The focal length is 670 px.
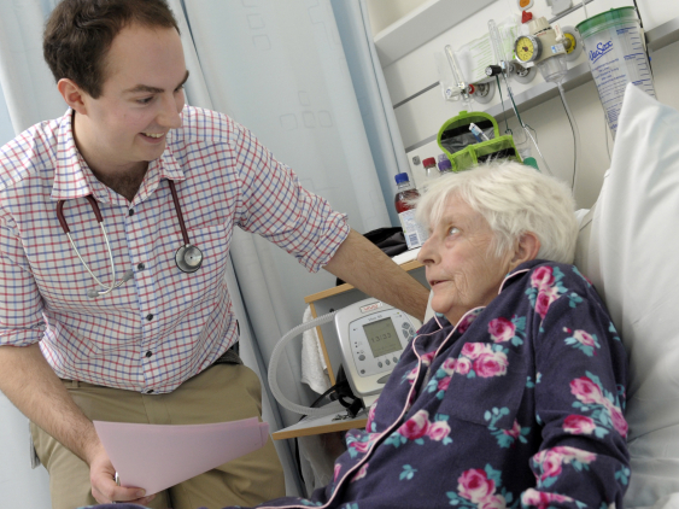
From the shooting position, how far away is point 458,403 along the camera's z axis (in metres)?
1.00

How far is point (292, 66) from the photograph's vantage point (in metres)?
2.45

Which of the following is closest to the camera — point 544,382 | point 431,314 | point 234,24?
point 544,382

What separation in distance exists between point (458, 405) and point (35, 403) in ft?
2.67

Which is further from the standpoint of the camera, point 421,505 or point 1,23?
point 1,23

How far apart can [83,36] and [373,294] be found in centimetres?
80

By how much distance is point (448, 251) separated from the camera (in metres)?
1.18

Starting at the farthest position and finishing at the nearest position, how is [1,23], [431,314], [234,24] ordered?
1. [234,24]
2. [1,23]
3. [431,314]

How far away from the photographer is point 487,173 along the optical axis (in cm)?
122

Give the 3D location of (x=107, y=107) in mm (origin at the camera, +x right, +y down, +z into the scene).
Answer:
(-441, -279, 1262)

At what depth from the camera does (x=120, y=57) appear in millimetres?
1228

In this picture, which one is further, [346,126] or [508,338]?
[346,126]

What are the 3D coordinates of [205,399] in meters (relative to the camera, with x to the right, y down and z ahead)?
(-0.30, 0.33, 1.51)

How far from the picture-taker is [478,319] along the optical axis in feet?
3.54

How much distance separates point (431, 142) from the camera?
8.00 ft

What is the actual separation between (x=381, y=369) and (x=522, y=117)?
3.31ft

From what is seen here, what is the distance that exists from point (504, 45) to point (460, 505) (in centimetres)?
155

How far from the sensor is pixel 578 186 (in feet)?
6.72

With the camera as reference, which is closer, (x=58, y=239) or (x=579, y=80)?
(x=58, y=239)

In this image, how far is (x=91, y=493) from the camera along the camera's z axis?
1329 millimetres

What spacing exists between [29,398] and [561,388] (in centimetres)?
98

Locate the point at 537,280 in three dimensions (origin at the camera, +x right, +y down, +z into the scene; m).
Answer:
(0.30, 0.04, 1.04)

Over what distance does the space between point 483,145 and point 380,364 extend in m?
0.68
